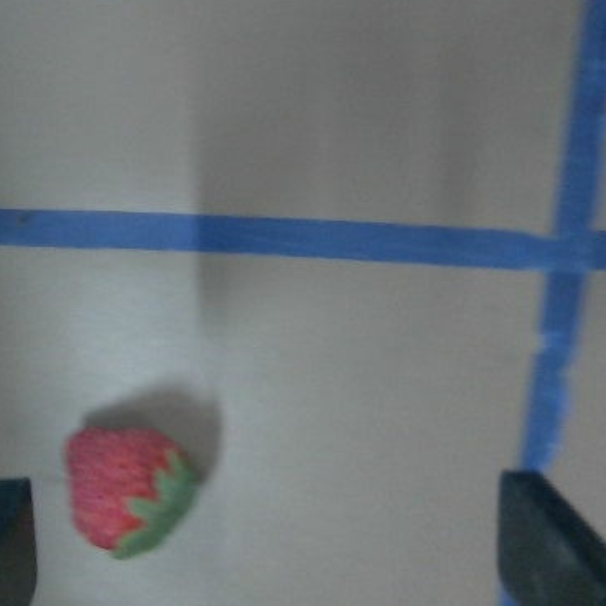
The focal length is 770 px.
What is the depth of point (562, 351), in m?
0.190
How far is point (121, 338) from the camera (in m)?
0.205
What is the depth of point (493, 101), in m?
0.181
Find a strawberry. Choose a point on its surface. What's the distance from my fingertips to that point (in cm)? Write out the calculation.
Where the fingertips would meet: at (261, 493), depth ≈ 16.0 cm
Strawberry: at (132, 480), depth ≈ 18.6 cm
Forward = object depth - fingertip depth = 18.6 - 16.0 = 2.6 cm
Right of the fingertips ≈ -2.9 cm
Down from the fingertips ≈ 0.6 cm
Distance = √(forward² + right² + down²) = √(2.6² + (-2.9)² + 0.6²) = 3.9 cm
